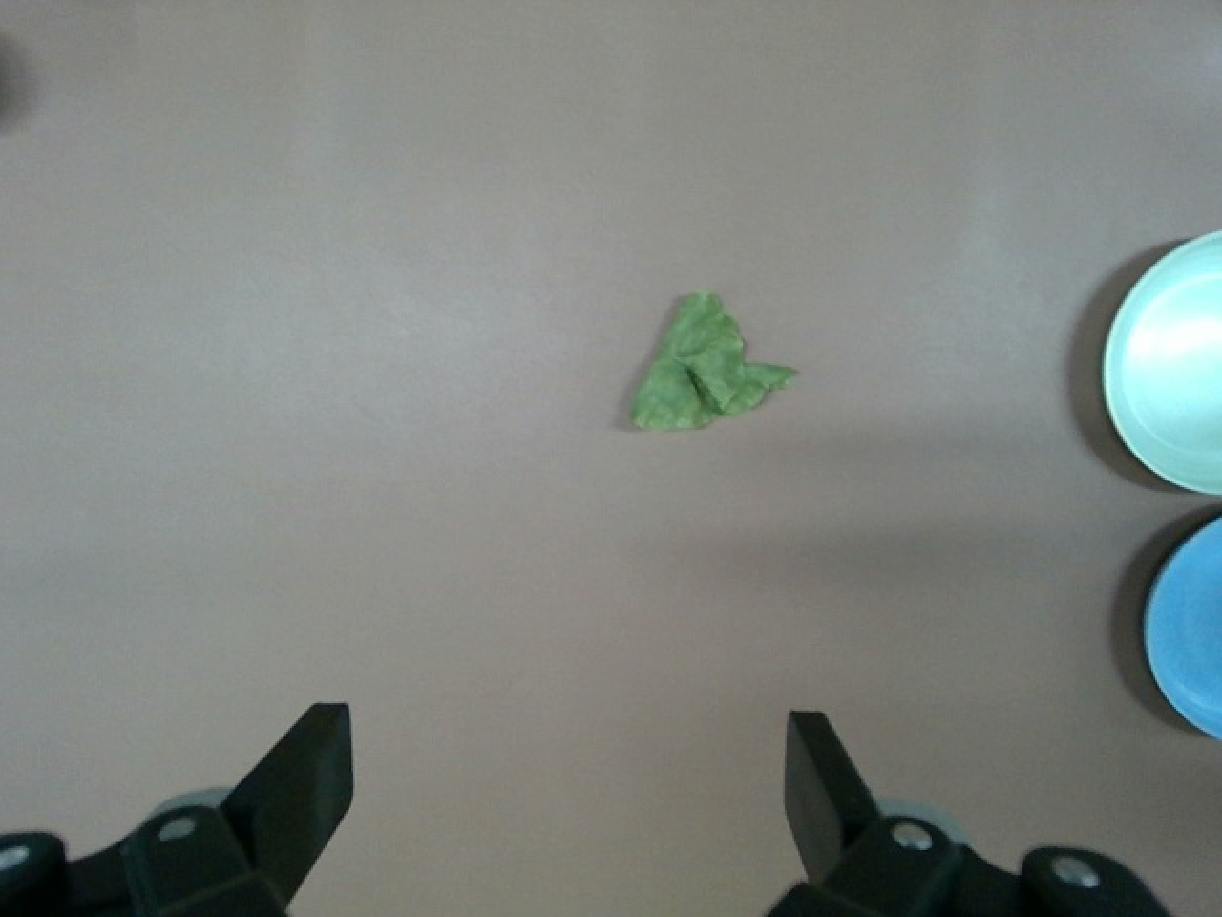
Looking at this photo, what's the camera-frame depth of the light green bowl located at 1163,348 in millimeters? 569 millimetres, roughly.
